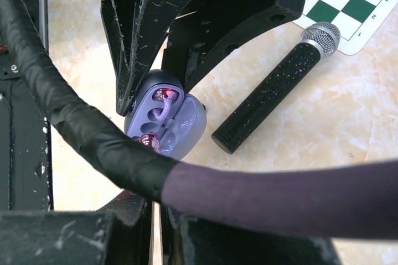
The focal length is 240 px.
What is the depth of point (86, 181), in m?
0.363
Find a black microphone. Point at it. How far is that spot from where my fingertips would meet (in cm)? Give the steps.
Where the fingertips would meet: at (157, 167), depth ≈ 14.9 cm
Black microphone: at (272, 93), depth ≈ 32.4 cm
Ahead = object depth - fingertip depth = 32.4 - 14.9 = 17.5 cm
Right of the fingertips ≈ 15.1 cm
Down from the fingertips ≈ -7.5 cm
Total distance = √(ahead² + right² + down²) = √(17.5² + 15.1² + (-7.5)²) = 24.3 cm
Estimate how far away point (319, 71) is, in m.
0.359
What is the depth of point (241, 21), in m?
0.123
